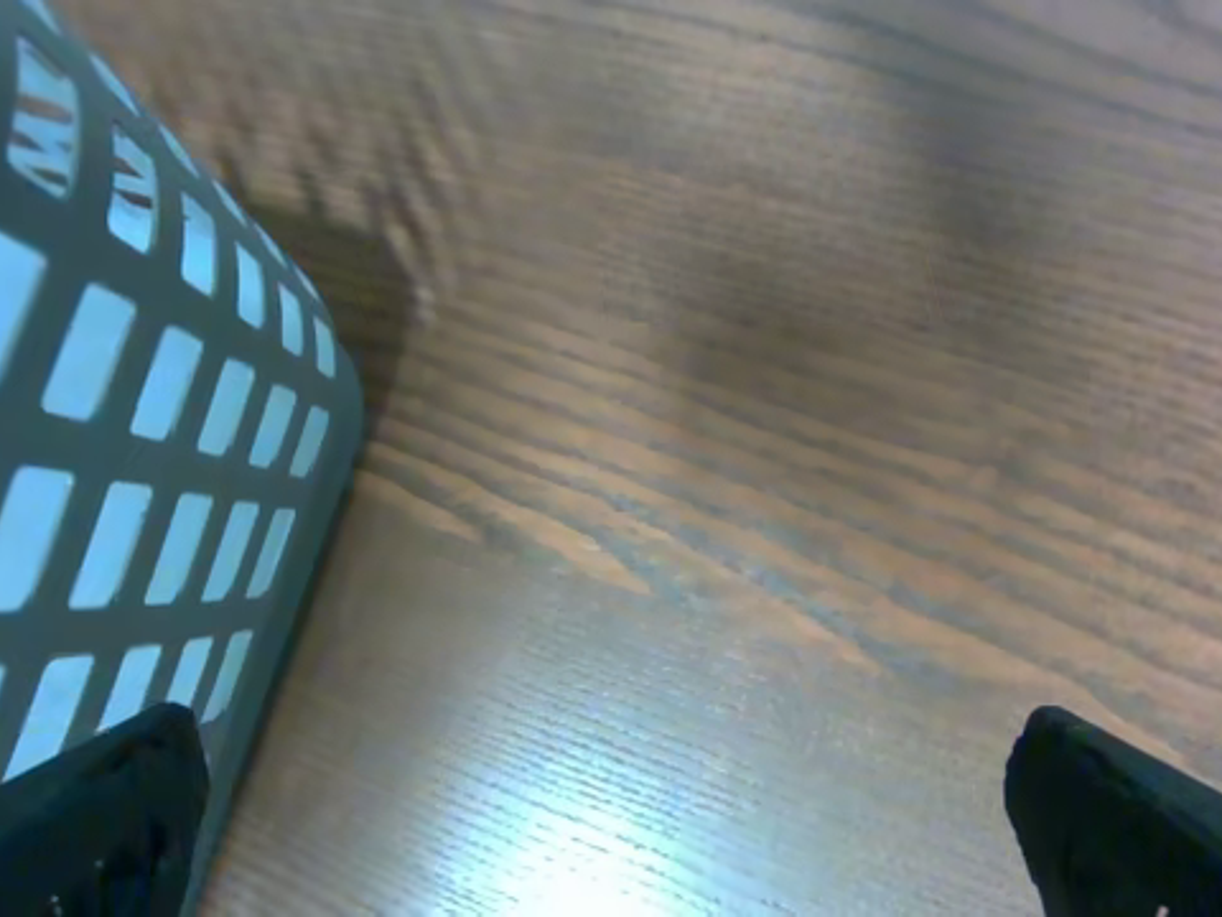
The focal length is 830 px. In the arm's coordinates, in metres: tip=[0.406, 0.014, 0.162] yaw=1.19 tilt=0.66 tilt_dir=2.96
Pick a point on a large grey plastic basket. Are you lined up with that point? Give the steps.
Large grey plastic basket: pixel (75, 393)
Where the gripper would land if it went straight down: (680, 672)
Error right in the picture ≈ -0.100 m
Error up in the picture ≈ 0.054 m
Picture right, in the arm's axes = (cos(yaw), sin(yaw)) = (cos(1.19), sin(1.19)) = (0.372, 0.928)
Picture up, in the arm's axes = (-sin(yaw), cos(yaw)) = (-0.928, 0.372)
Move = error right × picture right + error up × picture up = -0.100 × (0.372, 0.928) + 0.054 × (-0.928, 0.372) = (-0.087, -0.073) m
Target = tip + move = (0.406, 0.014) + (-0.087, -0.073) = (0.319, -0.059) m
Distance to move = √((-0.087)² + (-0.073)²) = 0.114 m
Lined up (within 0.02 m)? 0.114 ≥ 0.02, so no
